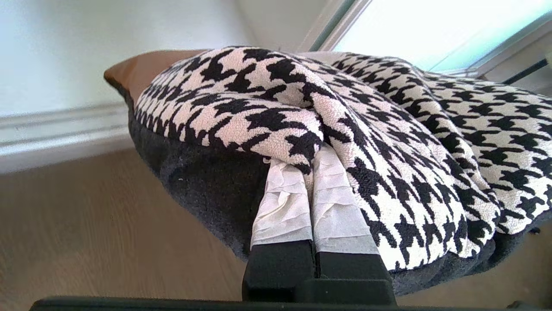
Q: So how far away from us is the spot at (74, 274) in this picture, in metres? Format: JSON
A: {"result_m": 0.636}
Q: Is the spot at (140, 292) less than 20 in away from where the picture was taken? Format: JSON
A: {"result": false}
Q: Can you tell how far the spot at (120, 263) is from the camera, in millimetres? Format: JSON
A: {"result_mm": 682}
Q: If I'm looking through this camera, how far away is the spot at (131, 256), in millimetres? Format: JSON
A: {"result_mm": 698}
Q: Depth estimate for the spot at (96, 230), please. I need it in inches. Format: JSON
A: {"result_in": 27.1}
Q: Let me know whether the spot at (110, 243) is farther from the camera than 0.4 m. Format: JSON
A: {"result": true}
